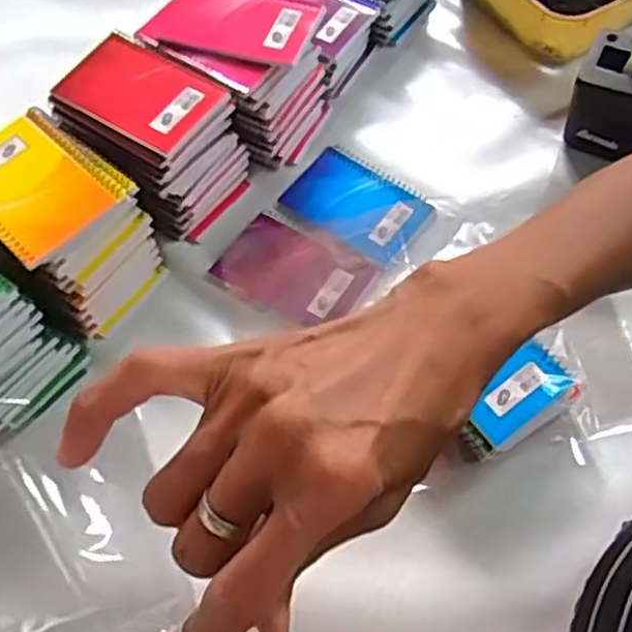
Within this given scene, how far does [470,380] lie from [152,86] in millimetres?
508

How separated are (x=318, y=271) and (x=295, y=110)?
16.7 cm

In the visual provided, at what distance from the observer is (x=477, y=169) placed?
2.360 feet

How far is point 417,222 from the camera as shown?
707 mm

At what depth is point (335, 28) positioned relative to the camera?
75.7 cm

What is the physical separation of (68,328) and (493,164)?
1.369ft

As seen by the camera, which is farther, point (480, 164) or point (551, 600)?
point (480, 164)

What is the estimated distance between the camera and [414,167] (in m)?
0.73

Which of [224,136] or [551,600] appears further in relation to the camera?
[224,136]

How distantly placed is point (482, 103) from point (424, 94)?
61mm

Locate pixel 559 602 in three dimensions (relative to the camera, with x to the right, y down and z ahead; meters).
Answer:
(0.179, 0.211, 0.535)

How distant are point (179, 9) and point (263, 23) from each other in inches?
3.49

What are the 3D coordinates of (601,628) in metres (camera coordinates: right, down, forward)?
(0.170, 0.186, 0.430)

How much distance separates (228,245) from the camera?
71.7 cm

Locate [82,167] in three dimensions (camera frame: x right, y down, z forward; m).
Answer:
(-0.184, -0.121, 0.638)

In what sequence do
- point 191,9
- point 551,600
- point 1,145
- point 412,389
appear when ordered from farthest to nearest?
point 191,9, point 1,145, point 551,600, point 412,389

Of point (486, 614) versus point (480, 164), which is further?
point (480, 164)

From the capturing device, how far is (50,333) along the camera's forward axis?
0.65 metres

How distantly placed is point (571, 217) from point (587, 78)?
41.2 cm

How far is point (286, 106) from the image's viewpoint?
710mm

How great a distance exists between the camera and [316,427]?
0.722 ft

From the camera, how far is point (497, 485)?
0.58 metres

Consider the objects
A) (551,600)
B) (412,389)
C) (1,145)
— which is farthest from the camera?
(1,145)
